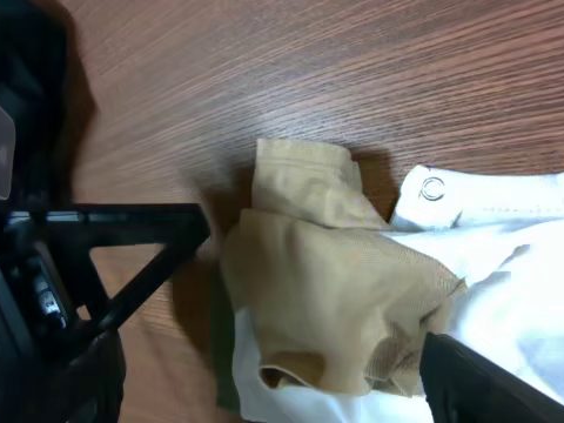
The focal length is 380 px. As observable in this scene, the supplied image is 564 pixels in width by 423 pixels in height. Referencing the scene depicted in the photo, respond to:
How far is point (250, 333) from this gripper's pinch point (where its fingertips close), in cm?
10.7

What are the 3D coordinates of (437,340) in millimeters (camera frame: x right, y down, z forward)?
(36, 30, 89)

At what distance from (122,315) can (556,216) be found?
15.9 cm

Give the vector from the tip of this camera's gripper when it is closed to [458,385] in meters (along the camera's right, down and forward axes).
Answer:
(0.037, 0.001, -0.017)

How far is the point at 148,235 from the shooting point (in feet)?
0.495

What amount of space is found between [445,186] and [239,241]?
10.5 centimetres

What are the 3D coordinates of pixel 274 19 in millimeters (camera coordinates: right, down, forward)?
(-4, -105, 207)

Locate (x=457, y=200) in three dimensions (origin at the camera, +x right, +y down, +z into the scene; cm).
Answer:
(7.0, -0.4, 15.2)

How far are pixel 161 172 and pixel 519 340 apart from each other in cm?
23.1

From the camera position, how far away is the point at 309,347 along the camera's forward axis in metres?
0.166

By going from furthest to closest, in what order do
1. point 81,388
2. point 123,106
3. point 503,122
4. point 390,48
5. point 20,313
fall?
point 123,106
point 390,48
point 503,122
point 20,313
point 81,388

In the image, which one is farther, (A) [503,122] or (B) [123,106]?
(B) [123,106]

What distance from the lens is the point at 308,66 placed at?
0.638 feet

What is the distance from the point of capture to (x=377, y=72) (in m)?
0.172

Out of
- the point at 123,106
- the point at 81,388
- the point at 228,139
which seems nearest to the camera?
the point at 81,388

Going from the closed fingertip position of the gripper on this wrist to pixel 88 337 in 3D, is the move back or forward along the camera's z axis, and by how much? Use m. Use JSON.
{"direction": "forward", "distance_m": 0.037}

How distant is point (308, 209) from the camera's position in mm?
176

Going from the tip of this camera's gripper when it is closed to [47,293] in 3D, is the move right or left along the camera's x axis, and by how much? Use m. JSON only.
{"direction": "left", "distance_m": 0.080}

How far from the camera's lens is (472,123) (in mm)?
149

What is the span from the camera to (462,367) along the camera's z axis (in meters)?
0.076

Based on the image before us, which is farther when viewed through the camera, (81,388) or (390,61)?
(390,61)

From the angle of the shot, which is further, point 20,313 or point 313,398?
point 313,398

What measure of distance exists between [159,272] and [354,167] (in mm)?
97

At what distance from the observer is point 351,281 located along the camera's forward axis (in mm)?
151

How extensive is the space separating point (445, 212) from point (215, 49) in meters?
0.168

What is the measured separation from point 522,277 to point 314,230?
80 millimetres

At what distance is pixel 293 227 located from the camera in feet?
0.567
